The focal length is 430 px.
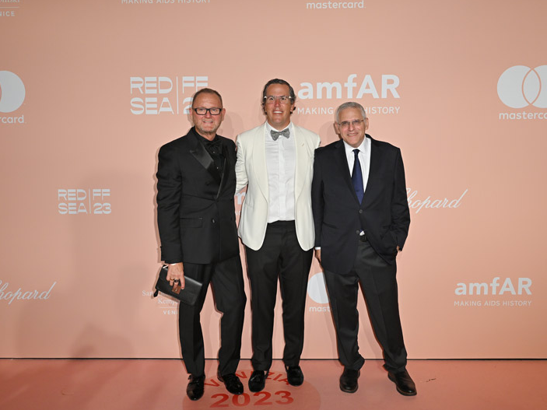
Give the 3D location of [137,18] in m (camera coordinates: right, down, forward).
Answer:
(-1.03, -1.41, 3.20)

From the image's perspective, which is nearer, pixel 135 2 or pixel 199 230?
pixel 199 230

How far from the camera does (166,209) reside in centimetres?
266

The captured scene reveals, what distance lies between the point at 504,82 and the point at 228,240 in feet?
7.74

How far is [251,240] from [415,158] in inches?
57.0

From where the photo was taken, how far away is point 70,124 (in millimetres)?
3300

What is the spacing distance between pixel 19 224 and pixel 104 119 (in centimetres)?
109

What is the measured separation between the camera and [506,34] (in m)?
3.14

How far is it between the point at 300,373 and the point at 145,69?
2.52 metres

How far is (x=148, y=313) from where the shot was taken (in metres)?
3.44

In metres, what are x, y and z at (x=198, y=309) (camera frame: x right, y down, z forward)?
(-0.49, 0.69, 2.84)

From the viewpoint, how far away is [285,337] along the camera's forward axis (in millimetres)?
3019

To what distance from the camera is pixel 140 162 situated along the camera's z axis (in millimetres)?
3323

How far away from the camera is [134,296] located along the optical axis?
11.3 ft

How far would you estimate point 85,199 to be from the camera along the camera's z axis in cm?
336

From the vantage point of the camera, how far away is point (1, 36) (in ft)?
10.7

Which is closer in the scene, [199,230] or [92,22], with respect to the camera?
[199,230]

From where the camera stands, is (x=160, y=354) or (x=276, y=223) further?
(x=160, y=354)

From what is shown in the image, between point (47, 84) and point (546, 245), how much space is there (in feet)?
13.3

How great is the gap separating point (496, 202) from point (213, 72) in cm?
239

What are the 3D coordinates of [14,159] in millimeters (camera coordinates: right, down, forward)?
(-2030, -360, 3343)
